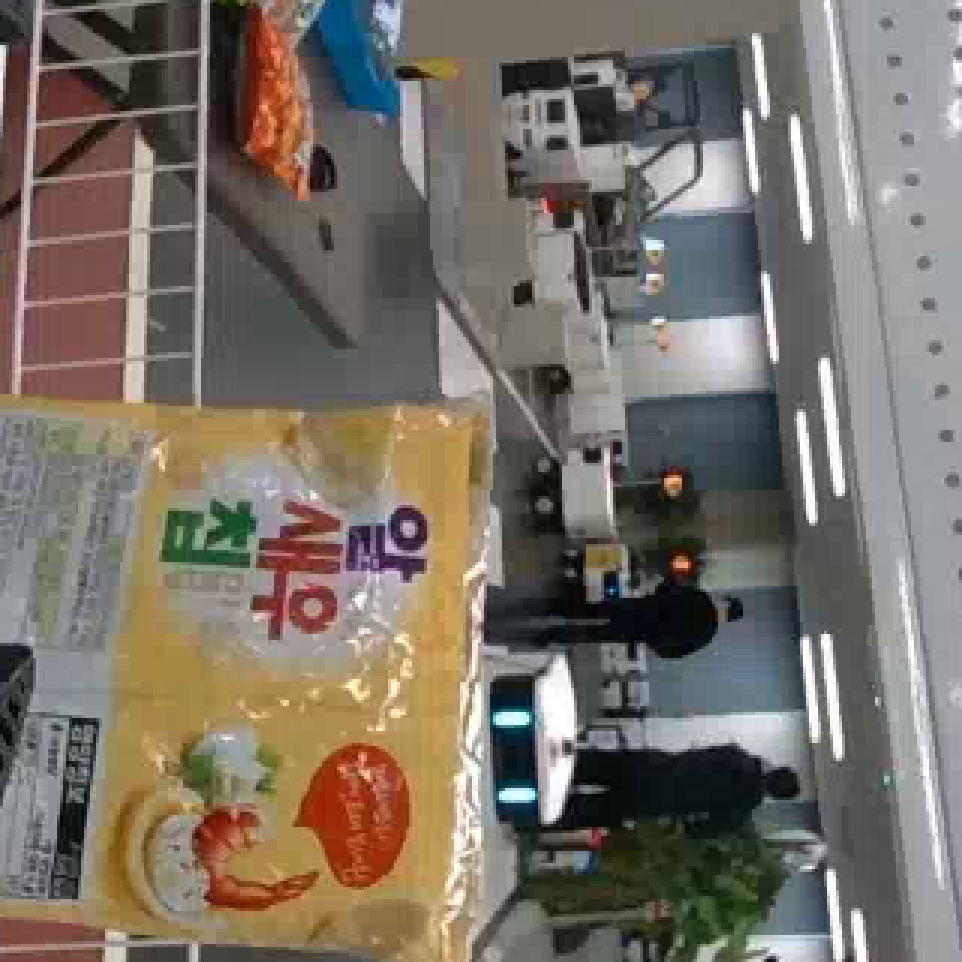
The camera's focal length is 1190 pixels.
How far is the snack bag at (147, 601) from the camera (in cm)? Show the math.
Physical size: about 16.5 cm
Endpoints: (132, 929), (156, 406)
Size in pixels = sqrt((156 - 132)^2 + (929 - 406)^2) = 524 px
Depth = focal length * physical size / size in pixels = 1190 * 16.5 / 524 = 37.5 cm
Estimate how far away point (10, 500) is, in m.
0.38
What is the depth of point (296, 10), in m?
1.38
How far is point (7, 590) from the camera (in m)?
0.37
